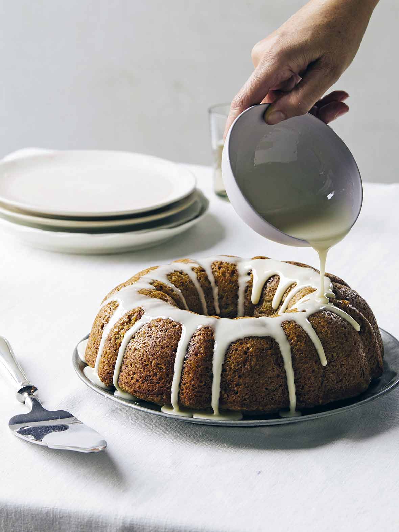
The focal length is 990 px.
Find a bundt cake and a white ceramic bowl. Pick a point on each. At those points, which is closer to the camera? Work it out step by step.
Bundt cake: pixel (234, 338), depth ≈ 78.4 cm
White ceramic bowl: pixel (287, 160), depth ≈ 86.3 cm
Compare the depths: 78.4 < 86.3
Answer: bundt cake
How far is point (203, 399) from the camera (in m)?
0.780
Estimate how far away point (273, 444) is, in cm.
75.8
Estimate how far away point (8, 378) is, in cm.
84.0
